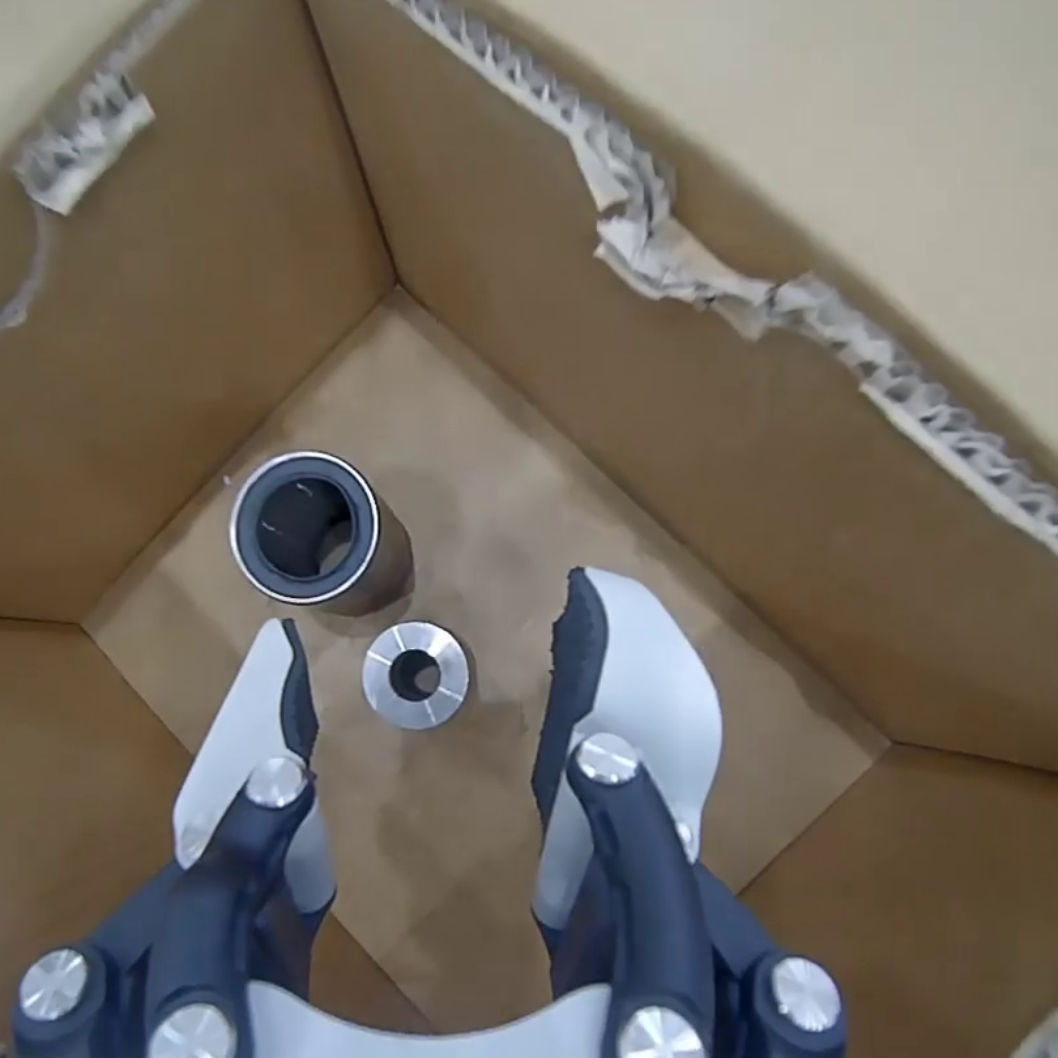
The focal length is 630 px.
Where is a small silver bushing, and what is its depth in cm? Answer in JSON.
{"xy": [414, 677], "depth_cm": 22.9}
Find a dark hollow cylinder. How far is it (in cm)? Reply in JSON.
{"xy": [306, 541], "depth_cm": 23.1}
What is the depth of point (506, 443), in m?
0.27
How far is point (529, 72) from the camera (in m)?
0.12
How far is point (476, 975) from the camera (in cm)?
25.5
